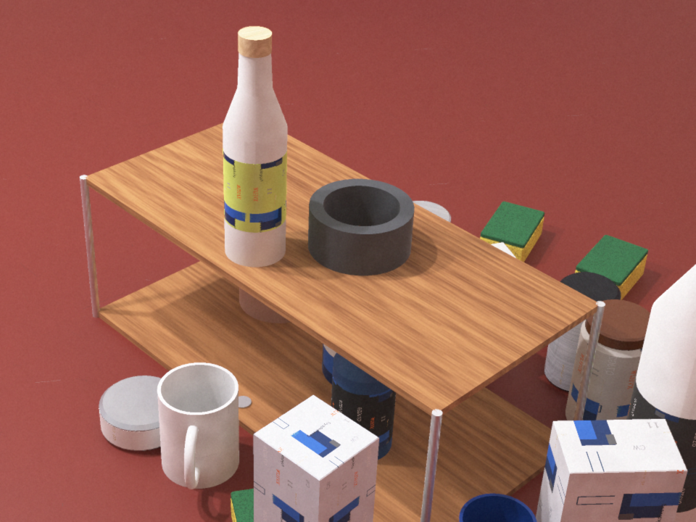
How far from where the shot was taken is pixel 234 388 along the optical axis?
1.18 metres

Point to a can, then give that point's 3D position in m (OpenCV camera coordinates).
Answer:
(131, 413), at (-0.218, 0.154, 1.223)

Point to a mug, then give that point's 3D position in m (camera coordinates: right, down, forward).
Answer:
(199,436), at (-0.141, 0.166, 1.150)

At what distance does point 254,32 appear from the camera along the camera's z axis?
1.08 meters

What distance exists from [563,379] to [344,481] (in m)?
0.45

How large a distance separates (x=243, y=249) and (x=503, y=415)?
0.34 meters

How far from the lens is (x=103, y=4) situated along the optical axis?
217.0 cm

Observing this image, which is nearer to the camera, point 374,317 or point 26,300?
point 374,317

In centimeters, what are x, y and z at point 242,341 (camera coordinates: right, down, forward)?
(-11.9, 9.0, 137.2)

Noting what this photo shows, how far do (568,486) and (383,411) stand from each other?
0.24m

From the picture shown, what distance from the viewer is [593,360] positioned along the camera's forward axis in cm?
118.9

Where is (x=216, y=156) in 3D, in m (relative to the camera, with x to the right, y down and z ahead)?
(-0.147, -0.116, 1.357)

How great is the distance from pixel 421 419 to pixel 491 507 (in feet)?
0.68

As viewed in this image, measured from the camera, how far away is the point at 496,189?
169.0 cm

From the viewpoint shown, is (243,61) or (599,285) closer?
(243,61)

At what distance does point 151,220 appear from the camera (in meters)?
1.24

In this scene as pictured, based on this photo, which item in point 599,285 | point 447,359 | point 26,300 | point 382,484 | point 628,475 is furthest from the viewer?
point 26,300

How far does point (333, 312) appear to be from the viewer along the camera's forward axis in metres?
1.13

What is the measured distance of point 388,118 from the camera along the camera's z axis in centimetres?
185.3
